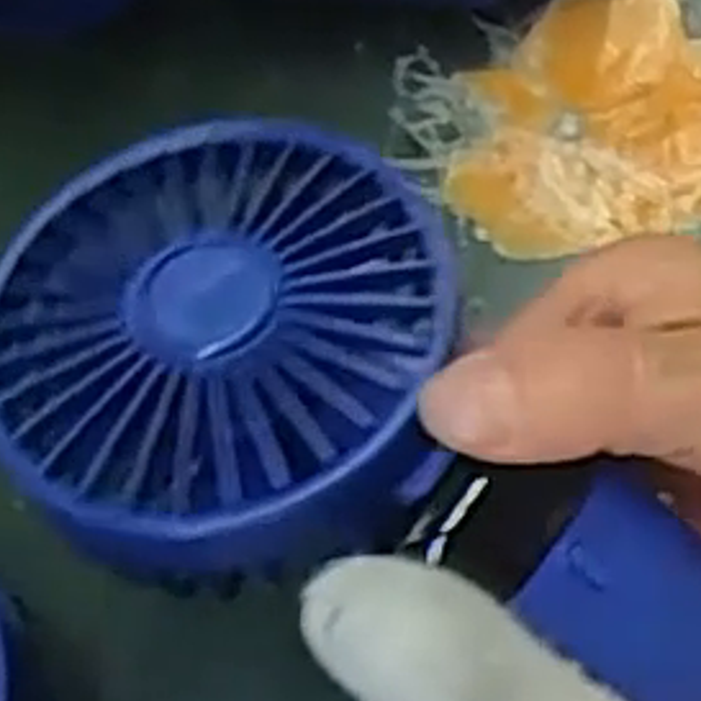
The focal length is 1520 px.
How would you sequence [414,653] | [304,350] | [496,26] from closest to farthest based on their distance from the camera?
1. [414,653]
2. [304,350]
3. [496,26]

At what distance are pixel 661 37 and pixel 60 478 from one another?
218 mm

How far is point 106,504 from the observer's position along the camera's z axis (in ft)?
0.853

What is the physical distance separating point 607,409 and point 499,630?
4.0cm

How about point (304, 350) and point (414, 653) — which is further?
point (304, 350)

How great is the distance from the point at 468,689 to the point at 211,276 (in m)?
0.090

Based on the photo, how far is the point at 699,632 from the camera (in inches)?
10.32

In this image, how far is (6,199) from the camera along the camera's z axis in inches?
17.25

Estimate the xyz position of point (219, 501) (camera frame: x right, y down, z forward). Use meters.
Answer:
(-0.022, 0.025, 0.257)

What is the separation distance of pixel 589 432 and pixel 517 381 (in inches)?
0.57

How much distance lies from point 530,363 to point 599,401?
13mm

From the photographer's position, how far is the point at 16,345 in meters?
0.279

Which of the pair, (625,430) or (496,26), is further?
(496,26)

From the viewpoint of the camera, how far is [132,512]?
0.258 meters

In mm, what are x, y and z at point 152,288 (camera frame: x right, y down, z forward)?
(-36, -11, 277)

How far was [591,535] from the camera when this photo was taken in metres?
0.258

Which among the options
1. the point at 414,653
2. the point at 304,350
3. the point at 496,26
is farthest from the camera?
the point at 496,26

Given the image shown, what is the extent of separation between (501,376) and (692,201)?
14.6 cm

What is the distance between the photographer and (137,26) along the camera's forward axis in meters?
0.422

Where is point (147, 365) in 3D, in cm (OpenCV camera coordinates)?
(-3.5, 0.3, 27.0)

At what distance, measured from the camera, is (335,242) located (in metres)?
0.278

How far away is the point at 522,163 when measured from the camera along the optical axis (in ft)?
1.279
